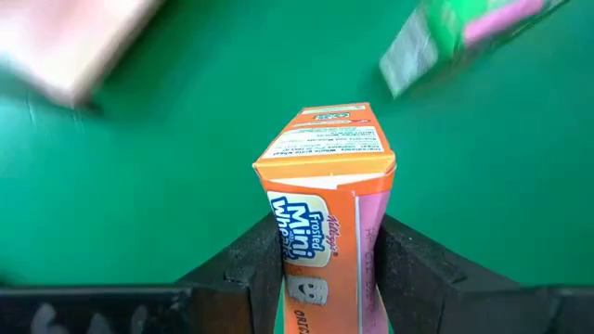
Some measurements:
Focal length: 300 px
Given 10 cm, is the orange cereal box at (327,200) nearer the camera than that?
Yep.
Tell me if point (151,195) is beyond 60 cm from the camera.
Nope.
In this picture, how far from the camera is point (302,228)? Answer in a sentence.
From the lens, point (302,228) is about 8.6 cm away.
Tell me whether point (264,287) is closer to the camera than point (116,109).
Yep.
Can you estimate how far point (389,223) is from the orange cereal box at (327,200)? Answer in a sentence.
The segment joining the orange cereal box at (327,200) and point (389,223) has a length of 2.4 cm.
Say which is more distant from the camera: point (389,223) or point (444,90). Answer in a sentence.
Of point (389,223) and point (444,90), the camera is farther from point (444,90).
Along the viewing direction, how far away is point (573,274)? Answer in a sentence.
From where the picture was taken, point (573,274) is about 30.2 cm away.
